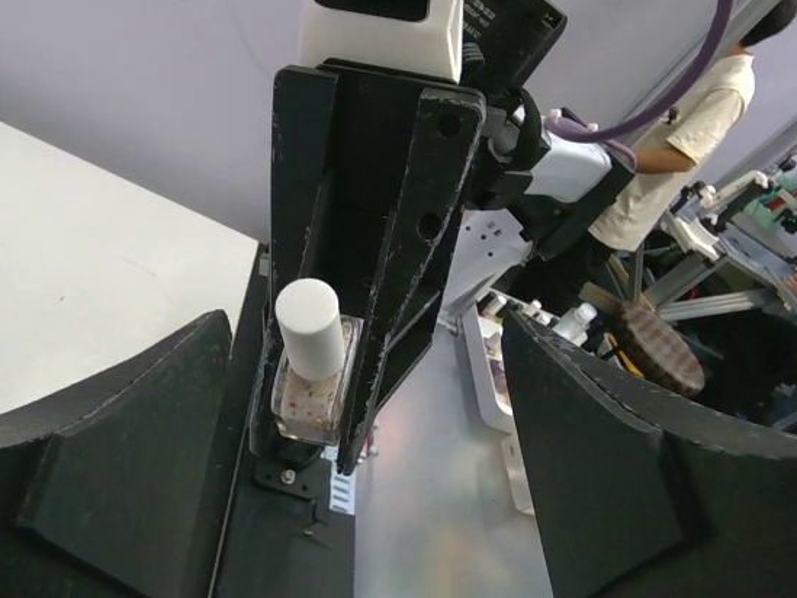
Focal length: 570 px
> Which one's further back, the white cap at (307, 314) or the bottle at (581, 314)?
the bottle
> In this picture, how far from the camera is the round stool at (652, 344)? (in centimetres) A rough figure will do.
156 centimetres
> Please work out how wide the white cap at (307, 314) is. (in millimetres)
15 millimetres
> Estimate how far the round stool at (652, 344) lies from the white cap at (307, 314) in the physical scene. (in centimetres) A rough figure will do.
164 centimetres
